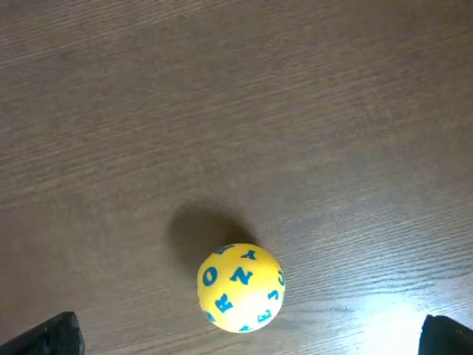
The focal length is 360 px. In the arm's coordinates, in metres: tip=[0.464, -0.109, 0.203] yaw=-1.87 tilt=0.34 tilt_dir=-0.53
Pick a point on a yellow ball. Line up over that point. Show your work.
Yellow ball: at (240, 277)
Going straight down, the gripper lands at: (236, 216)
Offset right in the image ≈ 0.002 m
Offset up in the image ≈ -0.033 m
Image right, in the arm's axes = (cos(yaw), sin(yaw)) = (cos(-1.87), sin(-1.87)) = (-0.295, -0.956)
Image up, in the arm's axes = (-sin(yaw), cos(yaw)) = (0.956, -0.295)
Move = offset right * image right + offset up * image up = 0.002 * (-0.295, -0.956) + (-0.033) * (0.956, -0.295) = (-0.032, 0.008) m
Target = tip + move = (0.464, -0.109) + (-0.032, 0.008) = (0.432, -0.101) m
Distance to move = sqrt((-0.032)^2 + 0.008^2) = 0.033 m
Lined up to begin with (within 0.02 m)? 0.033 >= 0.02, so no
